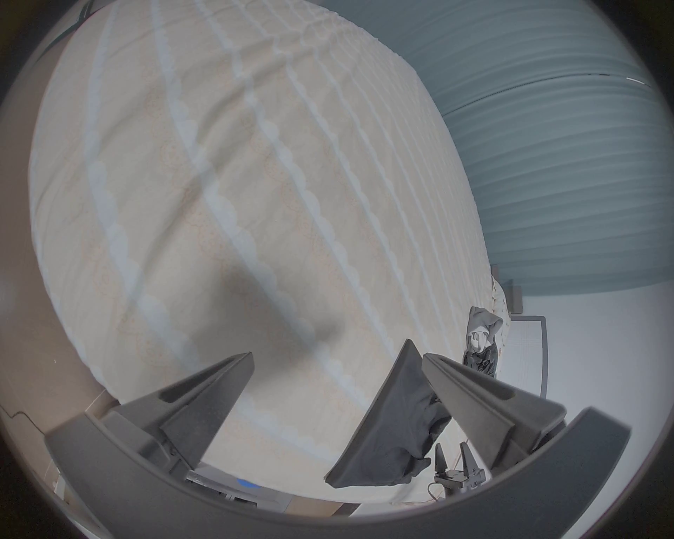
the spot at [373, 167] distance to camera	23.9 cm
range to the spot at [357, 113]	22.8 cm
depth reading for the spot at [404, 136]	33.0 cm
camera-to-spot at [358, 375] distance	19.0 cm
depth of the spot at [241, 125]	12.4 cm
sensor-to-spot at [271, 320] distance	13.5 cm
